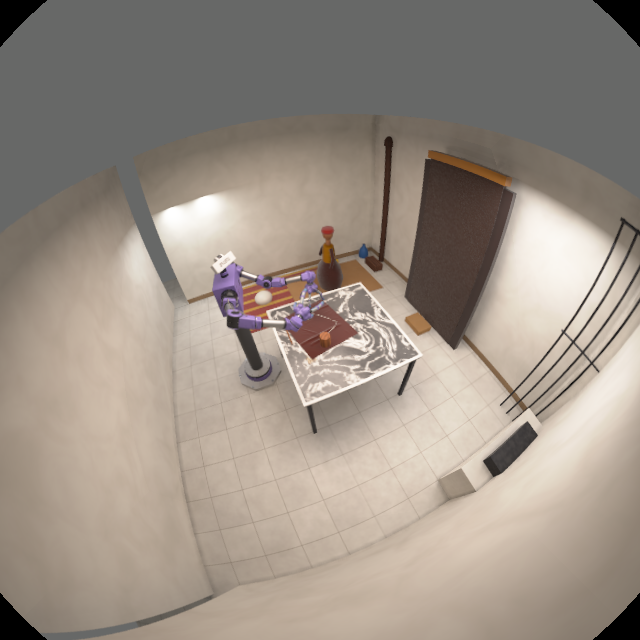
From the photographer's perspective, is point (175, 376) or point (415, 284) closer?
point (175, 376)

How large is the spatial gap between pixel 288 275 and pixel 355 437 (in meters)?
2.945

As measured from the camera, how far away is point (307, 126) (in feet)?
9.326

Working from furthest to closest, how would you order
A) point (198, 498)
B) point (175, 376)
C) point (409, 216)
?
point (409, 216), point (175, 376), point (198, 498)

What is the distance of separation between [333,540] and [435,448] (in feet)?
4.388

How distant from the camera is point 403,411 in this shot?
2.501 meters

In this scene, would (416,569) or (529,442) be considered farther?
(529,442)

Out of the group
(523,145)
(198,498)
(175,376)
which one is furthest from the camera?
(175,376)

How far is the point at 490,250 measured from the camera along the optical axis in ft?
6.600

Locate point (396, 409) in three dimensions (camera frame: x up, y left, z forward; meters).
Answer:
(-0.962, -0.823, 2.527)

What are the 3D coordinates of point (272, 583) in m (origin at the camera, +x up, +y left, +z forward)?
(-2.053, 0.370, 1.179)

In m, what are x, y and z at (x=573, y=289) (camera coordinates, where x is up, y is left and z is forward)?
(0.268, -2.231, 1.420)

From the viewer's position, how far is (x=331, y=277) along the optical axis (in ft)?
12.193

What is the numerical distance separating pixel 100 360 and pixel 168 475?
1248 millimetres

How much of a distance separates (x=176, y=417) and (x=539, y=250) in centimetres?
425.1

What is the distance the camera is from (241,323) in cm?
153.3

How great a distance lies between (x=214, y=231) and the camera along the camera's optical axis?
3.399m

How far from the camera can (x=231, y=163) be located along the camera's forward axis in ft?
9.314

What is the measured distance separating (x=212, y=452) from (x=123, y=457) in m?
1.077

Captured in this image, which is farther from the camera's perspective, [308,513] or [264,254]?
[264,254]

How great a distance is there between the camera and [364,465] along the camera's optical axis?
6.990 ft

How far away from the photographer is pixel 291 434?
240.7cm

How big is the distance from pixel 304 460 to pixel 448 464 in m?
1.446
